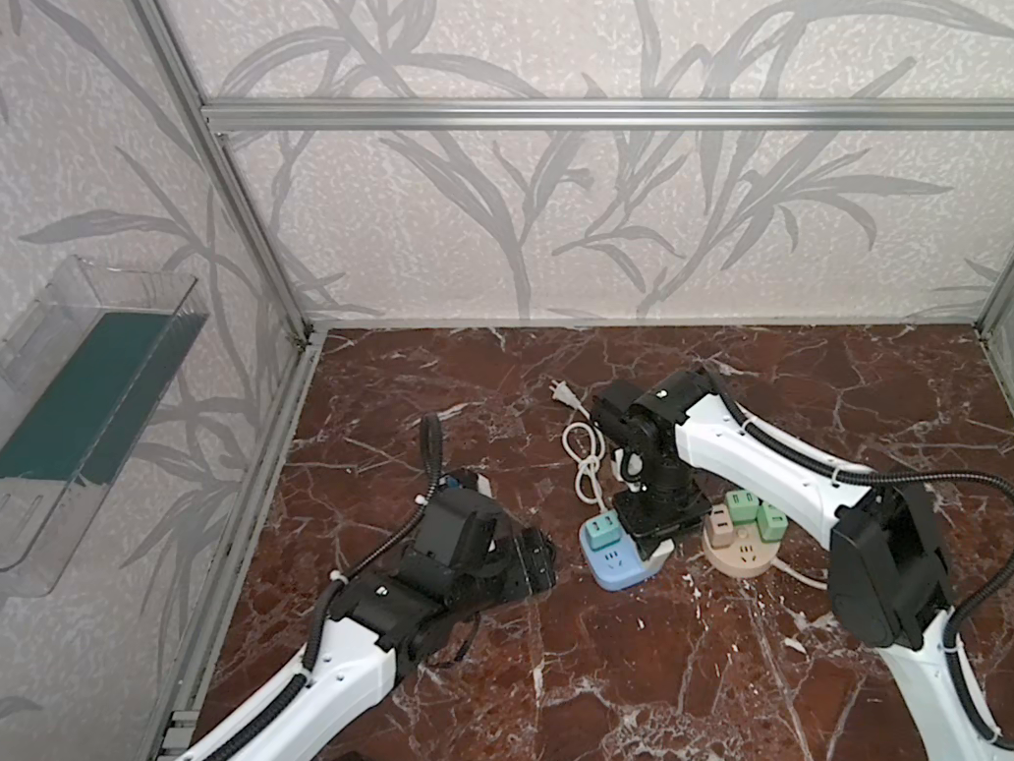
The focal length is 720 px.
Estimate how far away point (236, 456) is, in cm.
109.1
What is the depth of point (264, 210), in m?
1.092
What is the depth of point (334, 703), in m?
0.513
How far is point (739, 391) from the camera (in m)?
1.154
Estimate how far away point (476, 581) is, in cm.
68.6
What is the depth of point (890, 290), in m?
1.250
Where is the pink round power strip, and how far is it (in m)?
(750, 554), 0.939 m
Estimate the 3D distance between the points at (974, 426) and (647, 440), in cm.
66.8
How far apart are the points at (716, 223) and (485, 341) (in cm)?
42.8
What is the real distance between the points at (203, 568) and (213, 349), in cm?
30.7
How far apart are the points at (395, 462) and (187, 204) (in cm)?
44.6
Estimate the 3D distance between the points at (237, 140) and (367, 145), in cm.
17.8
